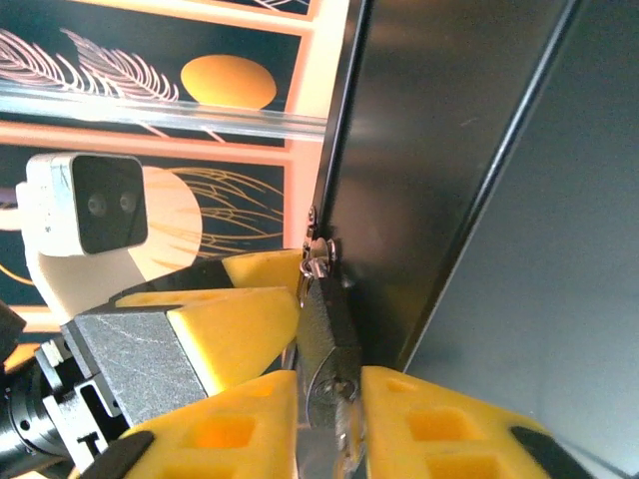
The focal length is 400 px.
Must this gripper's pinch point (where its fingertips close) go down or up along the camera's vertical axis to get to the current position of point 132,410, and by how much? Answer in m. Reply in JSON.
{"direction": "down", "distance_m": 0.018}

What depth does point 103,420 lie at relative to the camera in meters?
0.14

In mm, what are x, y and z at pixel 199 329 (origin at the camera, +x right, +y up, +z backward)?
(-35, -25, -116)

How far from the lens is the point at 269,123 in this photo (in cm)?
85.0

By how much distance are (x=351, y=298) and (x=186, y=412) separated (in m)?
0.06

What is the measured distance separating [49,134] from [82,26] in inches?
9.58

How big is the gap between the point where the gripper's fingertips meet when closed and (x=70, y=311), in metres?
0.13

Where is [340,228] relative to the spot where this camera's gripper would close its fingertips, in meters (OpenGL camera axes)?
(0.005, 0.040, -0.039)

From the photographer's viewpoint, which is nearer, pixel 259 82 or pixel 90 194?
pixel 90 194

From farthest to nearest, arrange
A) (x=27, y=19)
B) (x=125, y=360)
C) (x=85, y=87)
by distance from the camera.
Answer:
1. (x=85, y=87)
2. (x=27, y=19)
3. (x=125, y=360)

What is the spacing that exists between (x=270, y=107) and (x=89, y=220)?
721 mm

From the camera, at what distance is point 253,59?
699 millimetres

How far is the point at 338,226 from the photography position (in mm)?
133

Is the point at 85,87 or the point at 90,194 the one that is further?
the point at 85,87

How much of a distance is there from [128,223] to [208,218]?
2.034 ft

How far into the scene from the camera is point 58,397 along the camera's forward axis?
0.14m

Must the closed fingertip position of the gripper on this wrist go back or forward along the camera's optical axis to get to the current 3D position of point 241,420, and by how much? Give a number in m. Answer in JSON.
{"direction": "back", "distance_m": 0.023}

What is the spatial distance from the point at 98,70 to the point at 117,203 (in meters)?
0.69

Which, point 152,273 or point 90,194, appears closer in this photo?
point 90,194

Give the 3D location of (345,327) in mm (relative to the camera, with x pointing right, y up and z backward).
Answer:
(7, -22, -101)

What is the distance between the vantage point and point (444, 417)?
0.07 meters

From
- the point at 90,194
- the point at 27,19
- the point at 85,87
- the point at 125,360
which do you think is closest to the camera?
the point at 125,360

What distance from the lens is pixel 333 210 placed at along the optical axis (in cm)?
13.7

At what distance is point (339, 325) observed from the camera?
0.332 feet

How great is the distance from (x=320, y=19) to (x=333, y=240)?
0.59 meters

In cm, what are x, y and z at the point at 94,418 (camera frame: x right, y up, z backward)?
(-7.8, -6.1, -13.6)

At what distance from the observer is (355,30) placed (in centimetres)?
10.8
